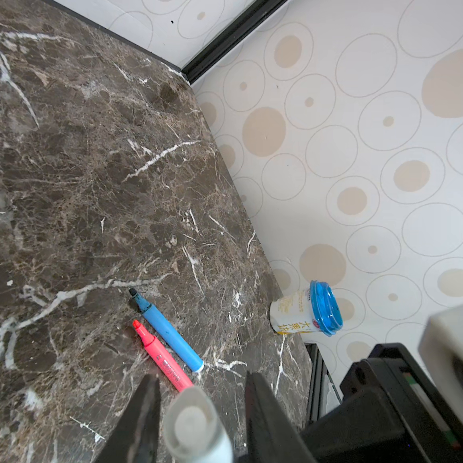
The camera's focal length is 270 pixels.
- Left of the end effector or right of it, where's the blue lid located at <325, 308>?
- right
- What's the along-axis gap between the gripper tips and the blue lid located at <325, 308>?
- 11.9 inches
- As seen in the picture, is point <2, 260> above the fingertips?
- yes
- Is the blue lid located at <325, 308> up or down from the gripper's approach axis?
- down
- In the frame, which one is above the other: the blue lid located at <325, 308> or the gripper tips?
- the blue lid located at <325, 308>
